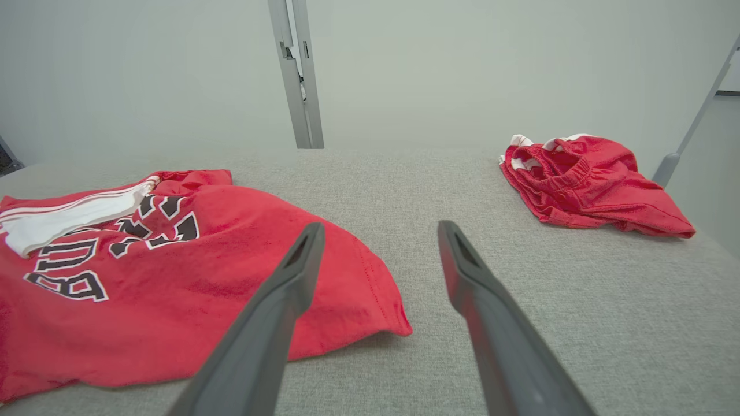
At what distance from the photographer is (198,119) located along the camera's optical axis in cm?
77.6

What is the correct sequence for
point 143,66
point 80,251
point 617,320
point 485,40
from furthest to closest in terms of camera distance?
point 143,66 → point 485,40 → point 80,251 → point 617,320

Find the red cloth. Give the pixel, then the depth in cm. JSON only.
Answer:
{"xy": [584, 179], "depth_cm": 27.0}

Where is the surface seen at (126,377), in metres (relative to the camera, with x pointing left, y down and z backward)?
(0.154, 0.108, -0.174)

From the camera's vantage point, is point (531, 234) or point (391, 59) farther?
point (391, 59)

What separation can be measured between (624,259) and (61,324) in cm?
45.1

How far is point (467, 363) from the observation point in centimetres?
18.2

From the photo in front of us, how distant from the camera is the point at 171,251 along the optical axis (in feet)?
0.708

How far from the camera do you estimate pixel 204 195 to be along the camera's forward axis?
24.4cm

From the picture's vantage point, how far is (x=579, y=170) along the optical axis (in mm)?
269

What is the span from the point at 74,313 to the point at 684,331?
0.442 meters

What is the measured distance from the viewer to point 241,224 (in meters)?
0.225

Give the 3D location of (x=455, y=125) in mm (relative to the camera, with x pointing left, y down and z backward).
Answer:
(-223, -209, -734)

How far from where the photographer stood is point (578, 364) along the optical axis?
178 mm

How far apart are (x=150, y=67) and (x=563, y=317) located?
0.962 m

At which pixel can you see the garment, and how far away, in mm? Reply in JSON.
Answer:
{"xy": [174, 271], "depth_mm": 216}

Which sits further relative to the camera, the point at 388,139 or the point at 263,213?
the point at 388,139

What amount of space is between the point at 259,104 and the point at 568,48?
2.439 feet

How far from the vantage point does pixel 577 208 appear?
276 mm
